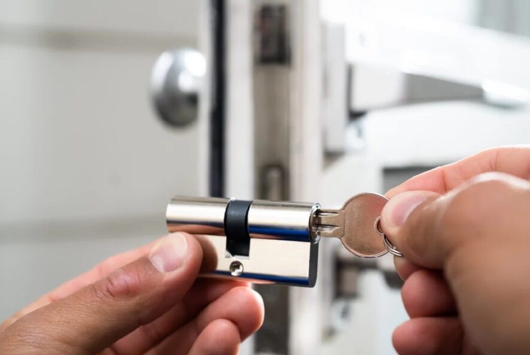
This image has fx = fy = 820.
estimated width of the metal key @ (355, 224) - 0.025 meters
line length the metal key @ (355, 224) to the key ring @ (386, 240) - 0.017 meters
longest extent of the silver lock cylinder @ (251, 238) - 0.070 meters
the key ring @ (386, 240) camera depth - 0.343 meters
